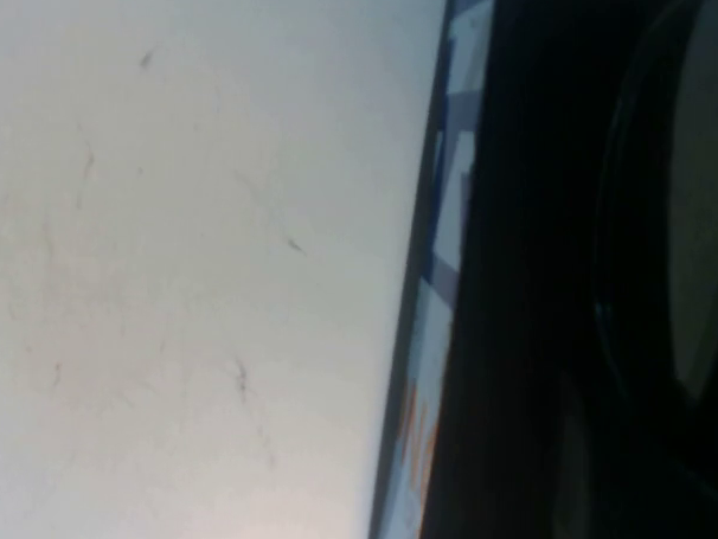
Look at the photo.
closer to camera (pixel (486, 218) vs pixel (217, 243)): pixel (486, 218)
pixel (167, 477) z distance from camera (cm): 16.9
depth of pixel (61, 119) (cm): 15.4
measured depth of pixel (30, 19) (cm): 15.2
